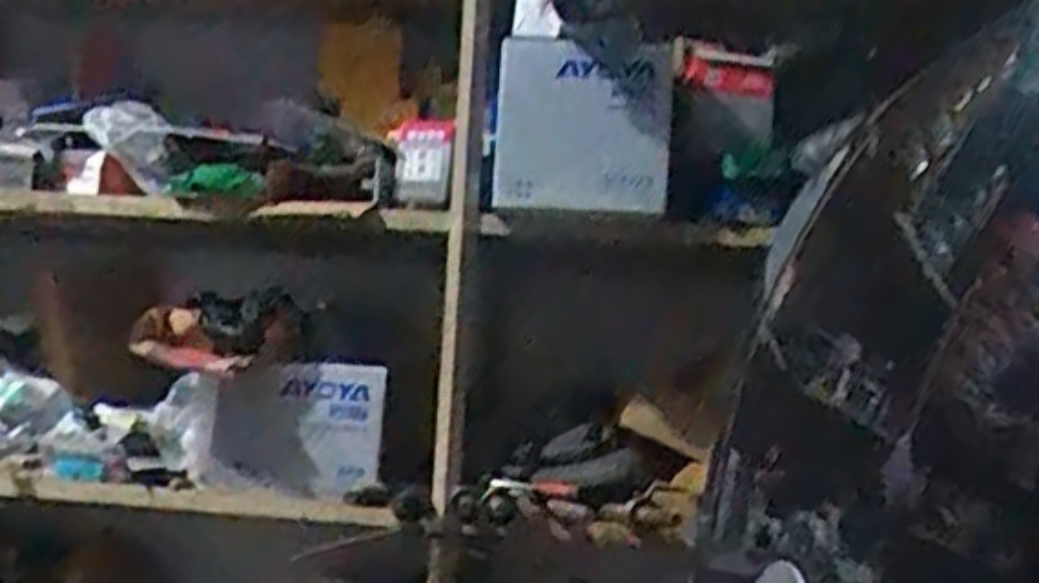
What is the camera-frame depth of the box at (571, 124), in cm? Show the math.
Opposite edges: (495, 122), (671, 122)
Physical size parallel to the image plane ≈ 23.7 cm
Apparent size = 671 − 495 = 176 px
Focal length ≈ 1110 px
Distance = focal length × physical size ÷ apparent size = 1110 × 23.7 ÷ 176 = 149.5 cm
